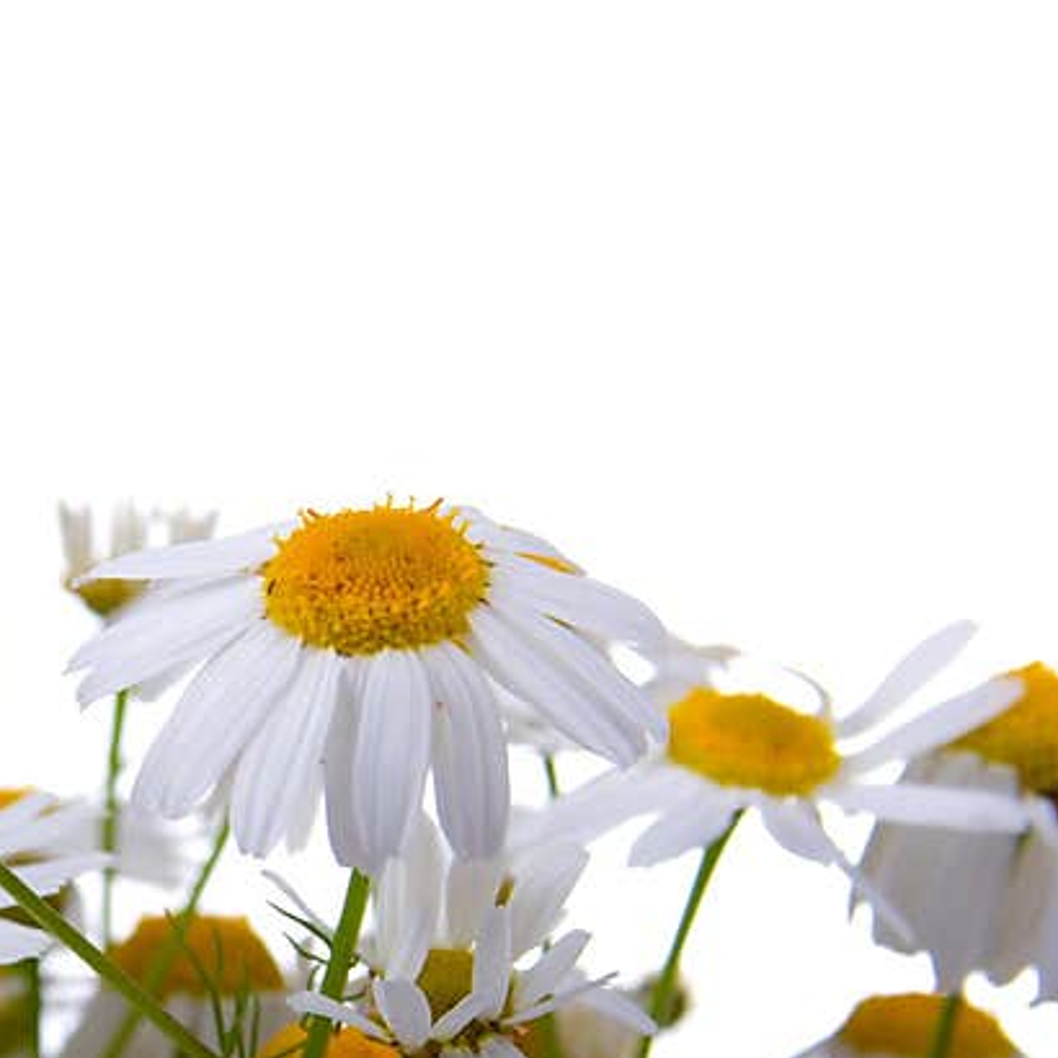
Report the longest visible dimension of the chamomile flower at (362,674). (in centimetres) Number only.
3.2
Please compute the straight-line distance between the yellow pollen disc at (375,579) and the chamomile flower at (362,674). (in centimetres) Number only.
0.6
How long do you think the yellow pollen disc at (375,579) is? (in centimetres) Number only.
1.3
